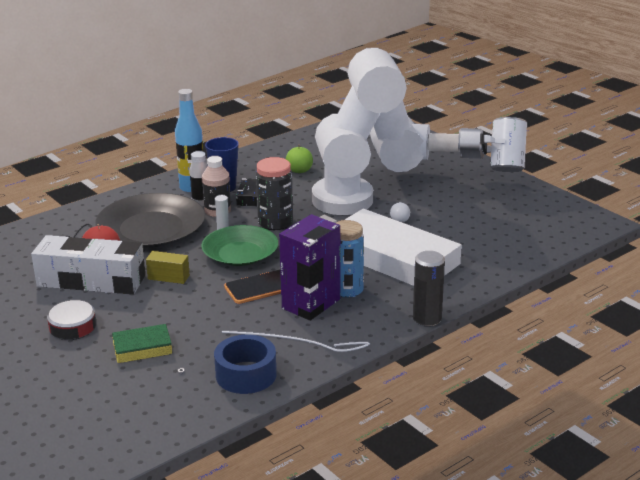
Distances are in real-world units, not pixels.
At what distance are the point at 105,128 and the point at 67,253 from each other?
293.2cm

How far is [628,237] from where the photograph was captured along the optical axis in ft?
7.335

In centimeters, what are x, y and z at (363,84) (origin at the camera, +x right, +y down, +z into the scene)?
(8.9, -31.7, 217.2)

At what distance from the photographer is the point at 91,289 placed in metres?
2.052

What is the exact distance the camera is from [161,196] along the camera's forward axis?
2.350 metres

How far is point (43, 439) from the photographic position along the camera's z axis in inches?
66.05

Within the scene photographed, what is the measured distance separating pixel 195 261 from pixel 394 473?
1.047m

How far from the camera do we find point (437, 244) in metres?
2.104

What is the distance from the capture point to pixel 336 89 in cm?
530.3

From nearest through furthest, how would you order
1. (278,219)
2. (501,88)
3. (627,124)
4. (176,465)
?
1. (176,465)
2. (278,219)
3. (627,124)
4. (501,88)

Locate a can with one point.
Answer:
(512, 146)

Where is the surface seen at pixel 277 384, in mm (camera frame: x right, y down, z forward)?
(-71, 243, 1793)

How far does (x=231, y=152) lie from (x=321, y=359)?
0.672 m

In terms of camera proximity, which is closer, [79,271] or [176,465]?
[176,465]

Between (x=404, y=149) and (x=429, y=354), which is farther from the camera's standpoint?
(x=429, y=354)

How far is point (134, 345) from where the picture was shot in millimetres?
1853

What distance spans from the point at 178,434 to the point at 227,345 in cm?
19.3

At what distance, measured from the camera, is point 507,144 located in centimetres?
231.6
